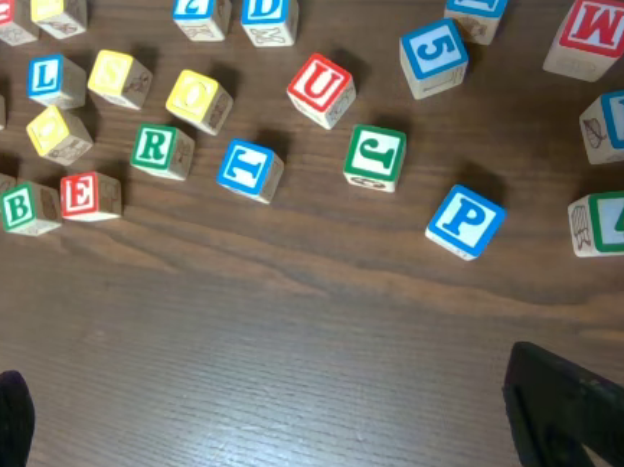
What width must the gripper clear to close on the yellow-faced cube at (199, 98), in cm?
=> 4.0cm
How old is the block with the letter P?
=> The photo can't show how old that block is.
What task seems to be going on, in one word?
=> Sorting
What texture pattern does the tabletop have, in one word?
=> Woodgrain
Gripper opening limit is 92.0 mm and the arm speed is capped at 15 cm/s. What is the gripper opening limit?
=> 92.0 mm
